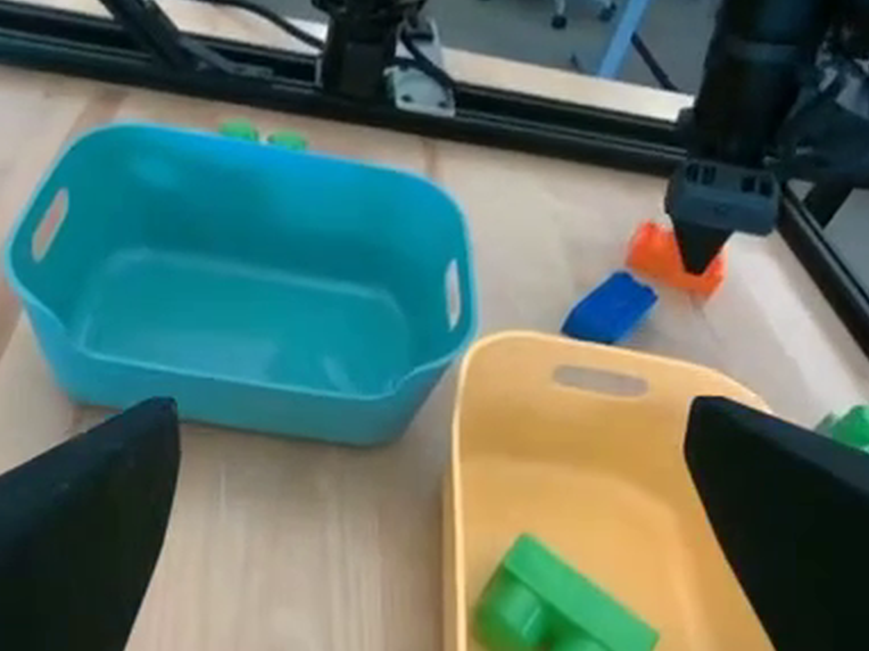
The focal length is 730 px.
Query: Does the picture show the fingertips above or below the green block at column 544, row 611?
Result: above
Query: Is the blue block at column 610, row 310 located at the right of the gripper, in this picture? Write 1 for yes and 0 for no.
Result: 1
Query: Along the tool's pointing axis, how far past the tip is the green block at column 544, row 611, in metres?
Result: around 0.12 metres
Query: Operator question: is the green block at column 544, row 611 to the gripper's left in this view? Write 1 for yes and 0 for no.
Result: 0
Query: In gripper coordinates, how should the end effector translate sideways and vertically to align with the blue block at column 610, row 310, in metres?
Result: right: 0.14 metres, down: 0.11 metres
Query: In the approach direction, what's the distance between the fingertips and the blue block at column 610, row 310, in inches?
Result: around 12 inches
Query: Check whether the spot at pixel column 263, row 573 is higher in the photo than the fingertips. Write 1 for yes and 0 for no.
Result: 0
